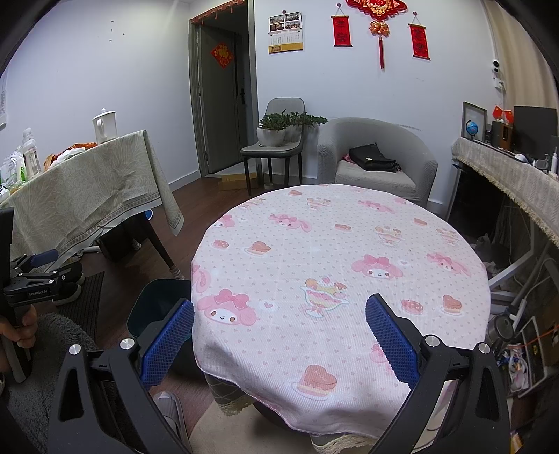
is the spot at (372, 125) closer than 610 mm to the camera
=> nope
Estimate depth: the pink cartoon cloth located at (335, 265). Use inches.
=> 10.9 in
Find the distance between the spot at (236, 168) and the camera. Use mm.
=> 2600 mm
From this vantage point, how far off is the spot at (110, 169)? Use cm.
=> 51.0 cm
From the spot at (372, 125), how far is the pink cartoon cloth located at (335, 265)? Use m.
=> 1.490 m
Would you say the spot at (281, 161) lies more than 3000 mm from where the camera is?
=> nope
